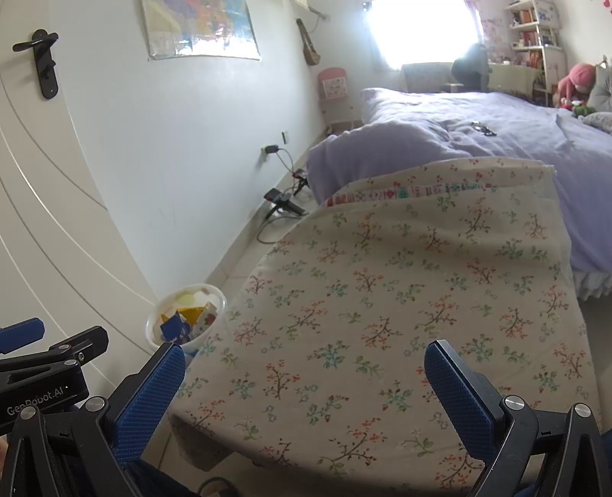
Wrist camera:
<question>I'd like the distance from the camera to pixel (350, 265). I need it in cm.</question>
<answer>47.4</answer>
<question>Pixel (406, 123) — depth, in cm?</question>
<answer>44.6</answer>
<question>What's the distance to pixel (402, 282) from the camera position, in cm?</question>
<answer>40.5</answer>
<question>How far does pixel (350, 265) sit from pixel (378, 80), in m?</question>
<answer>3.124</answer>
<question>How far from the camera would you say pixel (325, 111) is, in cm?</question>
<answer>284.1</answer>
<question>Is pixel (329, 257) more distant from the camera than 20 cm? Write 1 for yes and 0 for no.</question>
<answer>1</answer>
